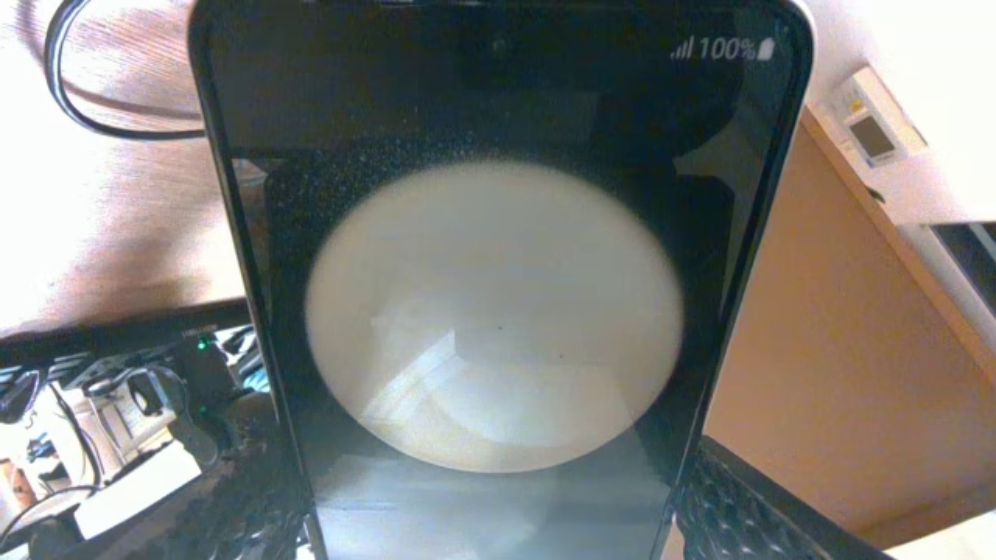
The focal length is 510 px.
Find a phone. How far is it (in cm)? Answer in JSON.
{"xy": [500, 162], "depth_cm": 6.7}
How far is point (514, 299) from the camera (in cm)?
7.6
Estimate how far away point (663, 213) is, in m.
0.070
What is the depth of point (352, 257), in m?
0.072
